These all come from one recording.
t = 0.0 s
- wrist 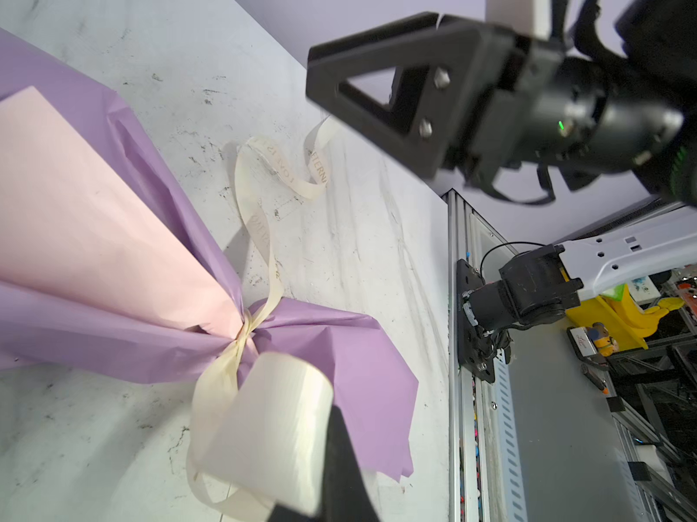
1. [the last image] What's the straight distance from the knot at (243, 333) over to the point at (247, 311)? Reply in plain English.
About 17 millimeters, straight-line.
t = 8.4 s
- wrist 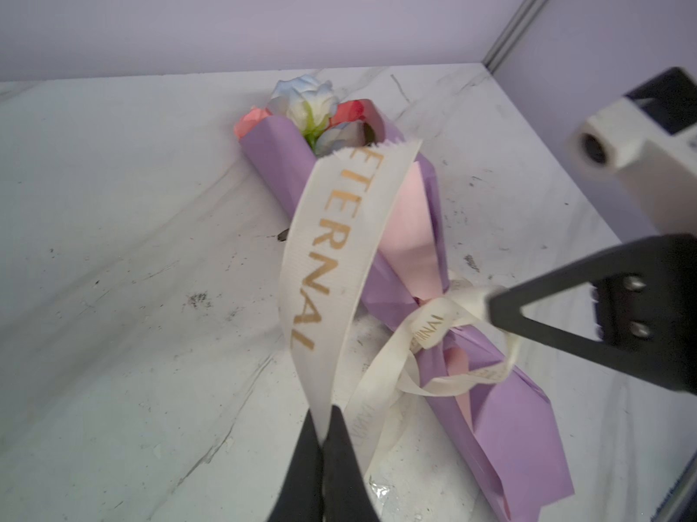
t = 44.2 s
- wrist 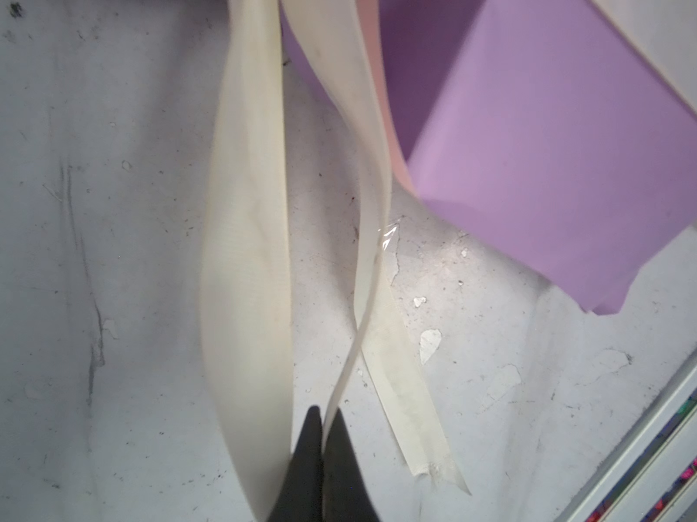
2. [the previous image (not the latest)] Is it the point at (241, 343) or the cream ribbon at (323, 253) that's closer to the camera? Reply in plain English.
The cream ribbon at (323, 253) is nearer.
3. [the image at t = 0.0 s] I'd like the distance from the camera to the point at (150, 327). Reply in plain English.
Maybe 148 millimeters.
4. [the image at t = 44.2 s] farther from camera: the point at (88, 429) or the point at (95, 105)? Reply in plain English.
The point at (88, 429) lies farther out.
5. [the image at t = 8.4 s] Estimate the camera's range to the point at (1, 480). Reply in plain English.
It's about 195 millimeters away.
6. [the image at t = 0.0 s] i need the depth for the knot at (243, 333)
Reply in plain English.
Roughly 193 millimeters.
